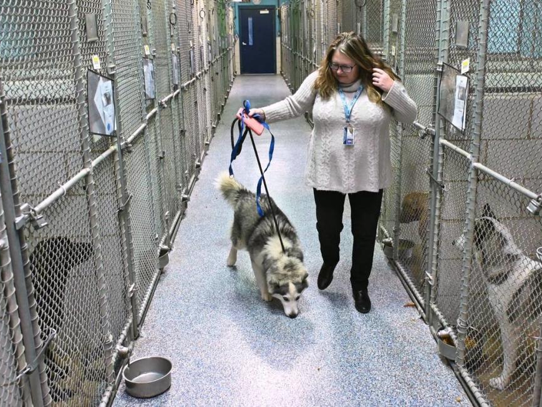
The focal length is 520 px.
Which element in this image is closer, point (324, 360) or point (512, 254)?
point (512, 254)

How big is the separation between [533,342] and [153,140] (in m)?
2.76

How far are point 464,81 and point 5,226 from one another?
189cm

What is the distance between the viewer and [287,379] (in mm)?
2600

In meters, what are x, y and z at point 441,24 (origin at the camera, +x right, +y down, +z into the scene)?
(0.85, -0.89, 2.56)

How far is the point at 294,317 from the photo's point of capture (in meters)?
3.20

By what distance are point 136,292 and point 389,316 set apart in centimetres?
153

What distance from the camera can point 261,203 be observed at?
3646 millimetres

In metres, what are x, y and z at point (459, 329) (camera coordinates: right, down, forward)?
(0.92, 0.61, 2.50)

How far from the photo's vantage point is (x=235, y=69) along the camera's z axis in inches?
774

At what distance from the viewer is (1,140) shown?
141 cm

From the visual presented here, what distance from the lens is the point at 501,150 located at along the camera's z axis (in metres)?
2.30

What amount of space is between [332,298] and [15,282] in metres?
2.30

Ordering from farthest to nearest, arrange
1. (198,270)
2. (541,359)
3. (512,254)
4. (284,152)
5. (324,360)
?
(284,152) > (198,270) > (324,360) > (512,254) > (541,359)

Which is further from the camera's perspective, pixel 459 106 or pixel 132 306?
pixel 132 306

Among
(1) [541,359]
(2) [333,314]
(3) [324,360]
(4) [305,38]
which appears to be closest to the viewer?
(1) [541,359]

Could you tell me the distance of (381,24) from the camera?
401 cm

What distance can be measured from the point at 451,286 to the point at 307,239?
5.66ft

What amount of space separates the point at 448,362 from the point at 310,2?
24.8 ft

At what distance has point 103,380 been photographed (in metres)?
2.42

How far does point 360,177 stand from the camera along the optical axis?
2923 mm

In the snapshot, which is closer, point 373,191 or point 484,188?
point 484,188

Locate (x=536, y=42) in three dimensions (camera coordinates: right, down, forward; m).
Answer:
(1.08, -0.66, 2.09)
